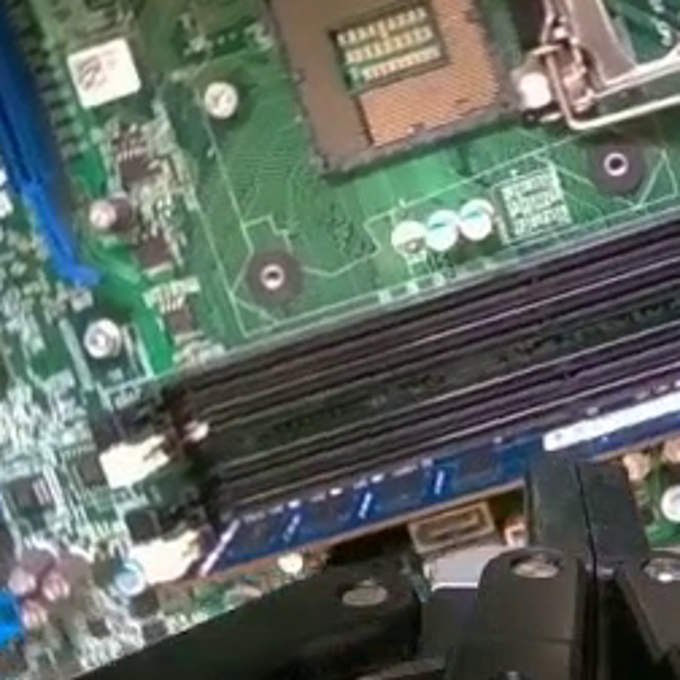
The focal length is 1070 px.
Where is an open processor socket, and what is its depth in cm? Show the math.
Location: (387, 44)
Opposite edges: (295, 79), (482, 17)
Apparent span = √((482 − 295)² + (79 − 17)²) = 197 px
Physical span ≈ 4.0 cm
Distance from the camera = focal length × physical span ÷ apparent span = 1070 × 4.0 ÷ 197 = 21.7 cm
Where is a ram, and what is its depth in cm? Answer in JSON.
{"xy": [446, 497], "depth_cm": 19.4}
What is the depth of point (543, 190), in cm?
22.1
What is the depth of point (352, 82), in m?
0.219
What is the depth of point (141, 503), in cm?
23.0
